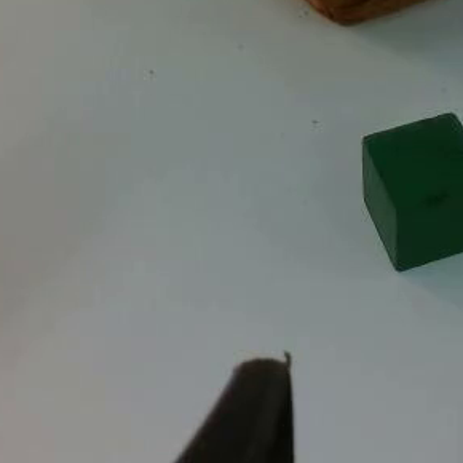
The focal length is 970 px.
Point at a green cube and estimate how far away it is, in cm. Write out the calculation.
Location: (427, 192)
Opposite edges: (408, 124), (448, 256)
Span in pixels = √((448 - 408)² + (256 - 124)²) = 138 px
True span ≈ 6.7 cm
Depth = focal length × true span / span in pixels = 970 × 6.7 / 138 = 47.1 cm
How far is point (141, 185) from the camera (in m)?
0.51
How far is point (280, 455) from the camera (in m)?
0.10
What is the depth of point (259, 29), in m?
0.59
